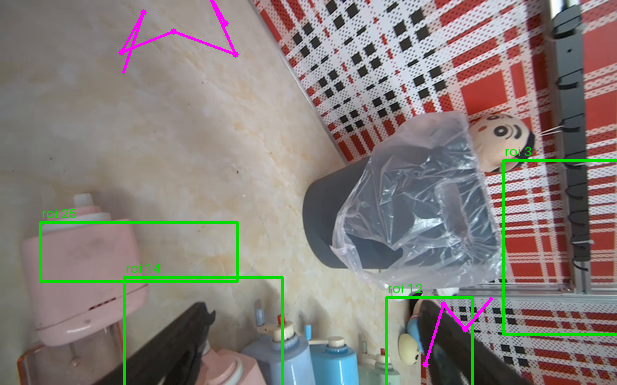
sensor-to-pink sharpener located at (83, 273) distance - 5 inches
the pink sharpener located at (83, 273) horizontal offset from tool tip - left by 6 inches
